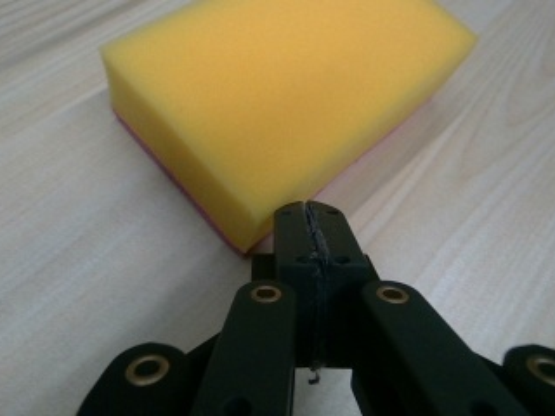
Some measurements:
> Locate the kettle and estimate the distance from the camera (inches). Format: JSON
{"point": null, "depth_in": null}
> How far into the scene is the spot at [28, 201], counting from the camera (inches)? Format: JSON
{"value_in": 4.6}
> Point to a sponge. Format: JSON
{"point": [278, 96]}
